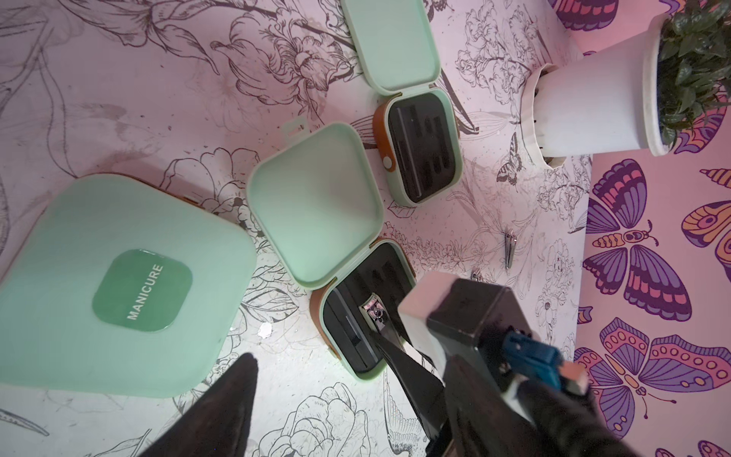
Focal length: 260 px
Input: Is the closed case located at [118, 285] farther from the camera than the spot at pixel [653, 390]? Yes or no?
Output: No
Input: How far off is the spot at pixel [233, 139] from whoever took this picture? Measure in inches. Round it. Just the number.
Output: 7
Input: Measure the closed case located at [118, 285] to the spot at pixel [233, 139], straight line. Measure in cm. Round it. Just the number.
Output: 11
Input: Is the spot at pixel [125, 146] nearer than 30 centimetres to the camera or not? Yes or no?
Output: Yes
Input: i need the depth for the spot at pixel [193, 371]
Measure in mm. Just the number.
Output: 158
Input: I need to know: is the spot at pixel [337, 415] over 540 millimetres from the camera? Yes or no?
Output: No
